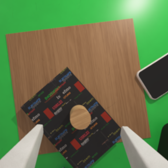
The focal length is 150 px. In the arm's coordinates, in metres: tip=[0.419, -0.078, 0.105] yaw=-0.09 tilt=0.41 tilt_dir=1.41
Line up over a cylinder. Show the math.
Cylinder: pixel (79, 117)
Spot straight below the gripper: (78, 116)
Gap right in the image ~ 0.002 m
Gap up in the image ~ -0.002 m
Image right, in the arm's axes = (cos(yaw), sin(yaw)) = (cos(-0.09), sin(-0.09)) = (0.996, -0.090)
Image up, in the arm's axes = (-sin(yaw), cos(yaw)) = (0.090, 0.996)
Move = gap right * image right + gap up * image up = 0.002 * (0.996, -0.090) + (-0.002) * (0.090, 0.996) = (0.002, -0.002) m
New position = tip + move = (0.419, -0.078) + (0.002, -0.002) = (0.421, -0.080) m
Length of the move = sqrt(0.002**2 + (-0.002)**2) = 0.003 m
Lined up before moving (within 0.02 m)? 0.003 < 0.02, so yes
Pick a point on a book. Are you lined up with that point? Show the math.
Book: pixel (59, 126)
Spot straight below the gripper: (78, 116)
Gap right in the image ~ -0.035 m
Gap up in the image ~ -0.031 m
Image right, in the arm's axes = (cos(yaw), sin(yaw)) = (cos(-0.09), sin(-0.09)) = (0.996, -0.090)
Image up, in the arm's axes = (-sin(yaw), cos(yaw)) = (0.090, 0.996)
Move = gap right * image right + gap up * image up = -0.035 * (0.996, -0.090) + (-0.031) * (0.090, 0.996) = (-0.038, -0.028) m
New position = tip + move = (0.419, -0.078) + (-0.038, -0.028) = (0.381, -0.106) m
Length of the move = sqrt((-0.038)**2 + (-0.028)**2) = 0.047 m
Lined up (within 0.02 m)? 0.047 >= 0.02, so no
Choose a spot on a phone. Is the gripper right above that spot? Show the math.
Phone: pixel (160, 75)
Spot straight below the gripper: (78, 116)
Gap right in the image ~ 0.184 m
Gap up in the image ~ 0.081 m
Image right, in the arm's axes = (cos(yaw), sin(yaw)) = (cos(-0.09), sin(-0.09)) = (0.996, -0.090)
Image up, in the arm's axes = (-sin(yaw), cos(yaw)) = (0.090, 0.996)
Move = gap right * image right + gap up * image up = 0.184 * (0.996, -0.090) + 0.081 * (0.090, 0.996) = (0.191, 0.064) m
New position = tip + move = (0.419, -0.078) + (0.191, 0.064) = (0.610, -0.014) m
Length of the move = sqrt(0.191**2 + 0.064**2) = 0.201 m
Lined up (within 0.02 m)? 0.201 >= 0.02, so no
